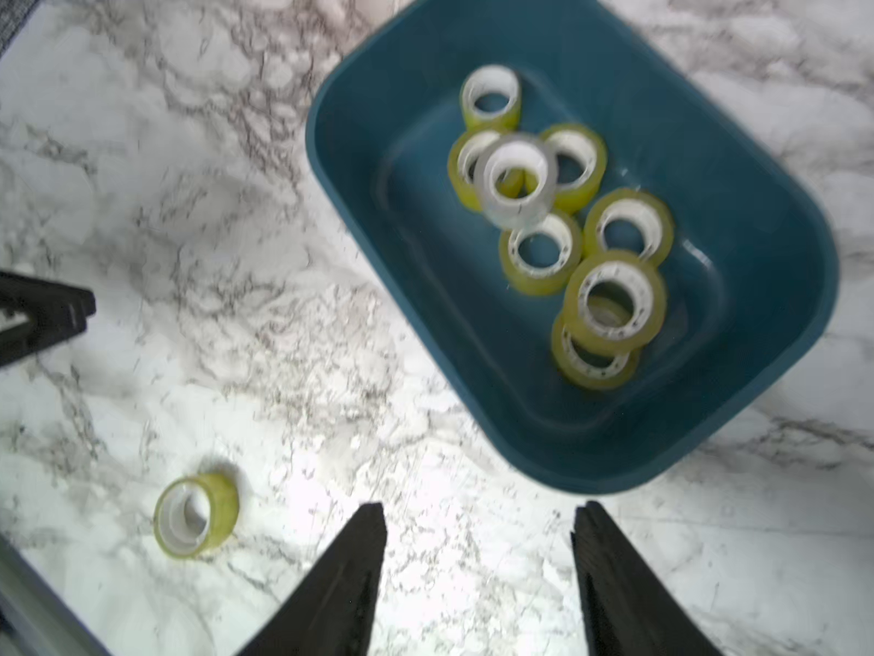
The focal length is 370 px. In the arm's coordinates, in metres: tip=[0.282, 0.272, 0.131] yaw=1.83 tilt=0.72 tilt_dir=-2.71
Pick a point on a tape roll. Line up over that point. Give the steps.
Tape roll: at (198, 504)
Going straight down, the gripper lands at: (513, 468)
Offset right in the picture ≈ -0.203 m
Offset up in the picture ≈ -0.026 m
Picture right, in the arm's axes = (cos(yaw), sin(yaw)) = (cos(1.83), sin(1.83)) = (-0.256, 0.967)
Picture up, in the arm's axes = (-sin(yaw), cos(yaw)) = (-0.967, -0.256)
Move = offset right × picture right + offset up × picture up = -0.203 × (-0.256, 0.967) + (-0.026) × (-0.967, -0.256) = (0.077, -0.190) m
New position = tip + move = (0.282, 0.272) + (0.077, -0.190) = (0.359, 0.082) m
Distance to move = √(0.077² + (-0.190)²) = 0.205 m
Already lined up (within 0.02 m)? 0.205 ≥ 0.02, so no
